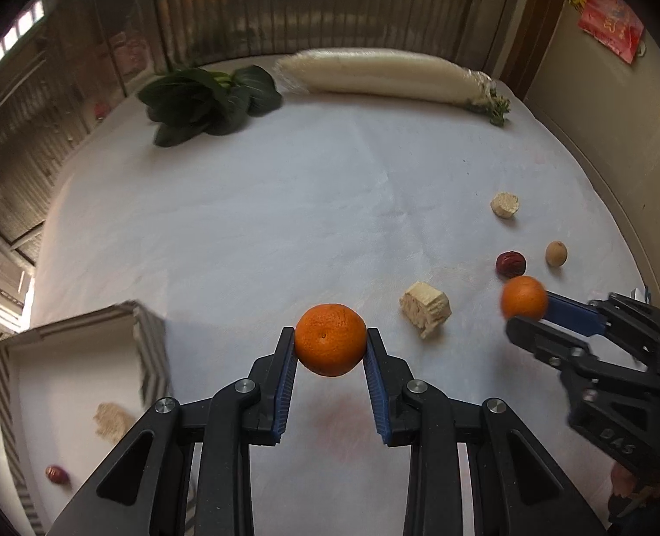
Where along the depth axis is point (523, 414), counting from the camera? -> 136 millimeters.
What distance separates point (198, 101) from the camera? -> 241 millimeters.
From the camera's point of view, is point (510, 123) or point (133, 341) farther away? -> Point (510, 123).
